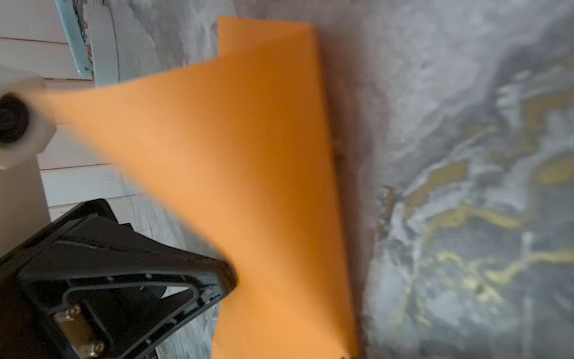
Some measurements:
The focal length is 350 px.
<question>From where this photo was taken, how far away is pixel [5, 81]? Give it in inches. Just the number.</question>
<answer>6.0</answer>
<question>Pixel [96, 71] is further than pixel [352, 133] by how much? Give it in inches. Just the number.</question>
<answer>14.2</answer>
<question>In this picture, how far from the camera is pixel [125, 338]? Give it in inches. Just the number.</question>
<answer>6.9</answer>
<question>pixel [434, 124] or pixel [28, 105] nearer to camera</question>
<answer>pixel [434, 124]</answer>
<question>Could you work out the distance between pixel [28, 105] and pixel [352, 133]? Give it in inches. Just the number.</question>
<answer>5.7</answer>
<question>Where along the depth axis is pixel [66, 60], counting from the camera? Give it in inches. Just the number.</question>
<answer>23.4</answer>
